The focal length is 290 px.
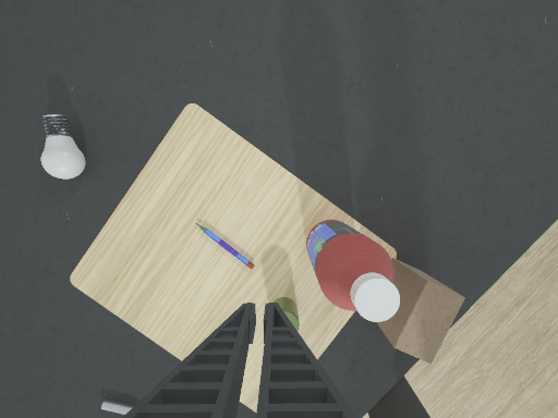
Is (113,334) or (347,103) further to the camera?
(113,334)

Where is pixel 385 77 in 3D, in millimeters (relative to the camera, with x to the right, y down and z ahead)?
(134, -166, 370)

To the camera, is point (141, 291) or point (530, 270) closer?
point (141, 291)

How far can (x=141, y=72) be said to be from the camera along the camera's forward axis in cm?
37.4

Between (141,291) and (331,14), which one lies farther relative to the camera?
(141,291)

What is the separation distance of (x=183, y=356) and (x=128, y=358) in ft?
0.26

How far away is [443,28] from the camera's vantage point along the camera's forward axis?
36.4 cm

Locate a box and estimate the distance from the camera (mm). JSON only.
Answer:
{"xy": [421, 312], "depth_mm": 292}

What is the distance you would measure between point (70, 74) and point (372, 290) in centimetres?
44.0

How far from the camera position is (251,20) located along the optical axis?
14.45 inches

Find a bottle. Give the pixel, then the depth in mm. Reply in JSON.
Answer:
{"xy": [351, 268], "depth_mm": 223}

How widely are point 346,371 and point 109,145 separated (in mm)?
438

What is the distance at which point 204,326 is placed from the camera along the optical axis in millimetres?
397

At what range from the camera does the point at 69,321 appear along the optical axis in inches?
15.79

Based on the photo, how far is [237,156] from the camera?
37.9cm

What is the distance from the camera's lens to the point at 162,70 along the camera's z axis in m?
0.37

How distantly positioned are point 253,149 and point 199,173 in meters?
0.08

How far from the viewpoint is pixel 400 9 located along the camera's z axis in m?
0.36

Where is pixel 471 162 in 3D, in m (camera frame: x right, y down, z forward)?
(0.247, -0.059, 0.376)

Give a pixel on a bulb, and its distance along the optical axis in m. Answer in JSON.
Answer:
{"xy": [61, 149], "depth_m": 0.345}

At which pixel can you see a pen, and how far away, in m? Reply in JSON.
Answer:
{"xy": [227, 247], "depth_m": 0.381}
